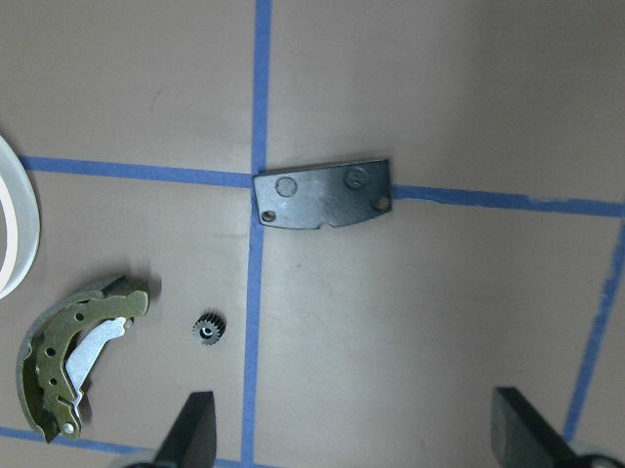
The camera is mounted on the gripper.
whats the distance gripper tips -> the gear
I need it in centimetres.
19.4
